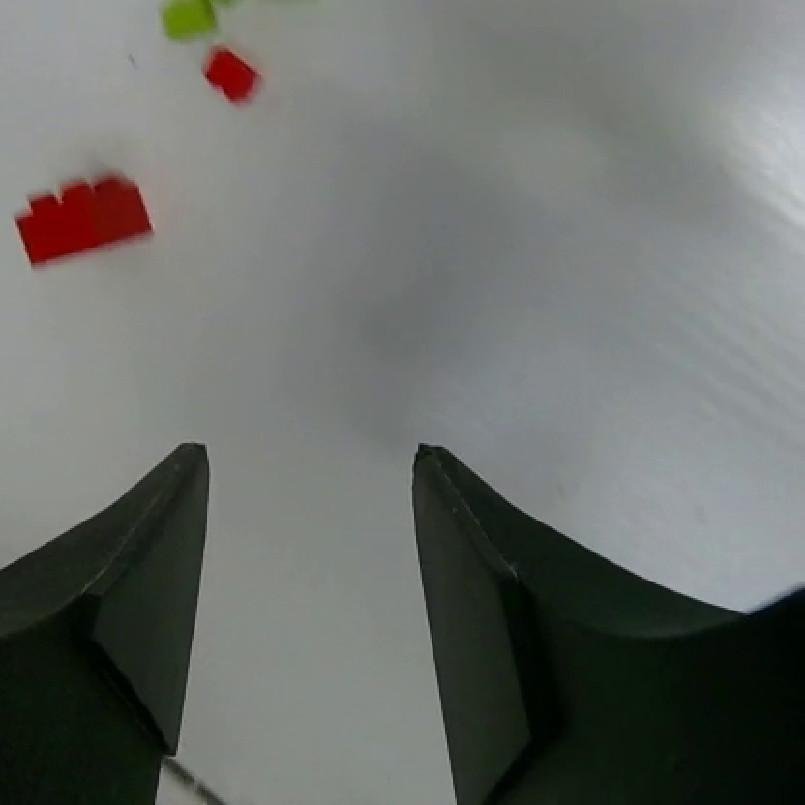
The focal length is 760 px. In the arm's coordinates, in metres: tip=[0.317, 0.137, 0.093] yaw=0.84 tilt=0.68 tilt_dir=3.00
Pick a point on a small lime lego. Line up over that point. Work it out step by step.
Small lime lego: at (186, 12)
Spot straight below the gripper: (450, 322)
Gap right in the picture ≈ -0.088 m
Gap up in the picture ≈ 0.095 m
Picture right, in the arm's axes = (cos(yaw), sin(yaw)) = (cos(0.84), sin(0.84)) = (0.667, 0.745)
Picture up, in the arm's axes = (-sin(yaw), cos(yaw)) = (-0.745, 0.667)
Move = gap right * picture right + gap up * picture up = -0.088 * (0.667, 0.745) + 0.095 * (-0.745, 0.667) = (-0.129, -0.002) m
New position = tip + move = (0.317, 0.137) + (-0.129, -0.002) = (0.188, 0.135) m
Length of the move = sqrt((-0.129)^2 + (-0.002)^2) = 0.129 m
Lined up to begin with (within 0.02 m)? 0.129 >= 0.02, so no
